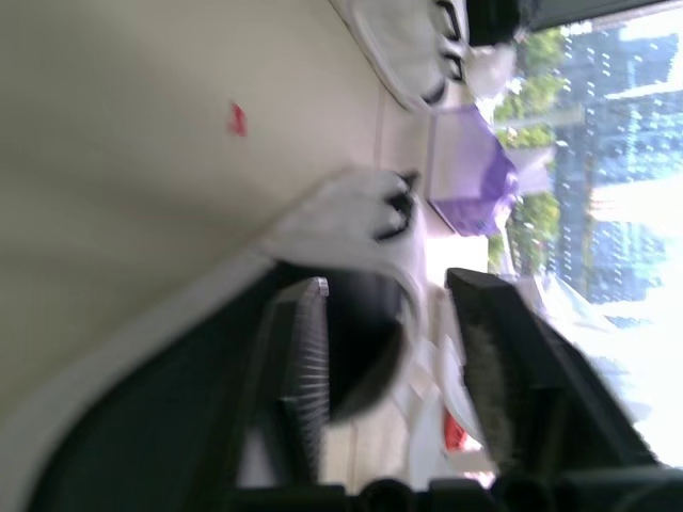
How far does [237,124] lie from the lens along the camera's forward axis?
170mm

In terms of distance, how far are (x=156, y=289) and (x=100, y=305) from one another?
19 millimetres

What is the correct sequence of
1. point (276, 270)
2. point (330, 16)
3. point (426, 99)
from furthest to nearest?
point (426, 99) → point (330, 16) → point (276, 270)

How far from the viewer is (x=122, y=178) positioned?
0.420 ft

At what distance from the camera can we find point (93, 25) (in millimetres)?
119

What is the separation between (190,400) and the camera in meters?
0.113

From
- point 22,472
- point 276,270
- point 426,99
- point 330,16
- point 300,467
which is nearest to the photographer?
point 300,467

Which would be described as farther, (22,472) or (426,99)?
(426,99)

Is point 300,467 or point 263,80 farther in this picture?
point 263,80

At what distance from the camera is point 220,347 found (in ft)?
0.399

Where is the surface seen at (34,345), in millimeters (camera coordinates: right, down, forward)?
(-82, 23, 108)

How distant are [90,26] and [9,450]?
118 millimetres

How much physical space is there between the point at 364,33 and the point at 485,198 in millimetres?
177

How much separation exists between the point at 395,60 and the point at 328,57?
6.9cm

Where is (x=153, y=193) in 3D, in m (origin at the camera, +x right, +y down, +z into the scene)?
(-0.063, -0.022, 0.137)

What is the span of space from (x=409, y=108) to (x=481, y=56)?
8.0 centimetres

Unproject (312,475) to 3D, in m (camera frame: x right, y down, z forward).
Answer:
(-0.005, 0.036, 0.069)

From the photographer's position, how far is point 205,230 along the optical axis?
0.157 metres

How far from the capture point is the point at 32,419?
0.108 meters

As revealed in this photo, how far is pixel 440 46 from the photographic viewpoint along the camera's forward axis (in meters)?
0.270

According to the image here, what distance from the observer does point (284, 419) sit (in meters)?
0.064

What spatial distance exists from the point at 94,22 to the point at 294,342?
11.5 cm

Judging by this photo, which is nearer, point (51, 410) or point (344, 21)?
point (51, 410)
